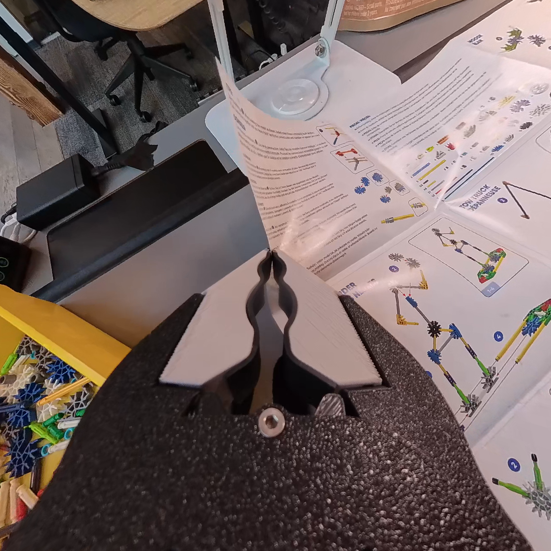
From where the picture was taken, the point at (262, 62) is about 148.0cm away.
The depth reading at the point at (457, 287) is 19.5cm.
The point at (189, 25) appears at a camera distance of 183.9cm.
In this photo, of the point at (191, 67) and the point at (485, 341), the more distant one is the point at (191, 67).
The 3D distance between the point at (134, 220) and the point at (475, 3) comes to 53.3cm.
